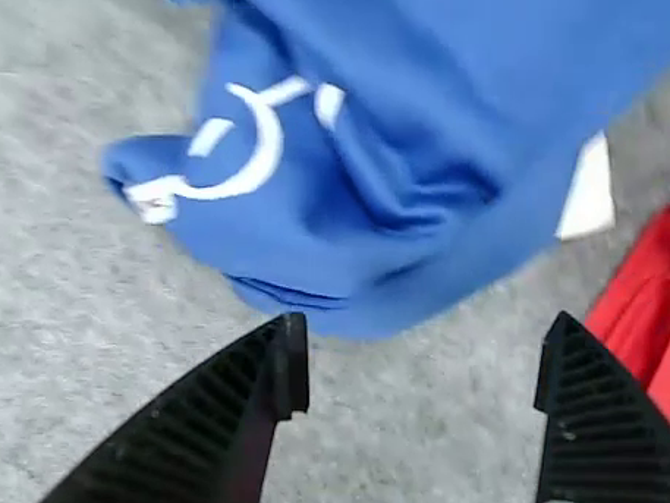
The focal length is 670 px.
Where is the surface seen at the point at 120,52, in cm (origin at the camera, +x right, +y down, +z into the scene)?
(-6.7, -6.3, 20.7)

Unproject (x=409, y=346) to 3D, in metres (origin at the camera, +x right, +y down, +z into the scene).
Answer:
(0.027, 0.035, 0.244)

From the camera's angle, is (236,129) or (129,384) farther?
(129,384)

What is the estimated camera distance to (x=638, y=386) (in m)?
0.103

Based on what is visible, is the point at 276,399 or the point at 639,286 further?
the point at 639,286

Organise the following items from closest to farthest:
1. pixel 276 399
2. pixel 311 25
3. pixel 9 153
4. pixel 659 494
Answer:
pixel 659 494 < pixel 276 399 < pixel 311 25 < pixel 9 153

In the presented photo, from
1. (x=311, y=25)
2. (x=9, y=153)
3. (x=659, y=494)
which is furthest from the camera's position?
(x=9, y=153)

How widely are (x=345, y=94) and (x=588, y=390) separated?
82 mm

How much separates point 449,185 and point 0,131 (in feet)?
0.502

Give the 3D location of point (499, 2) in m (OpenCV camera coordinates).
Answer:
(0.037, -0.056, 0.149)

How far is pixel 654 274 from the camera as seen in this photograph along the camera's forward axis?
0.749 feet

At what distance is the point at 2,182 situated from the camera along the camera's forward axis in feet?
0.732

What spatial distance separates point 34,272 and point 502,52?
0.175 m

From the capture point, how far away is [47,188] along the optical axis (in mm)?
224

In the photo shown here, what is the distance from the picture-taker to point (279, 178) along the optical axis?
0.148m

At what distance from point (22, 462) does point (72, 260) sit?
9.1cm

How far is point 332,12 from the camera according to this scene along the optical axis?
0.481 feet

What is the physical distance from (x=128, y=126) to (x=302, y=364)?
0.418 feet

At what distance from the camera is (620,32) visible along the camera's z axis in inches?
5.94

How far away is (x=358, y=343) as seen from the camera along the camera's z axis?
0.244 m

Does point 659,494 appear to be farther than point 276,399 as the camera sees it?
No

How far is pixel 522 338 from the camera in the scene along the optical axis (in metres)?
0.242

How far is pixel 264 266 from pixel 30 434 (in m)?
0.160
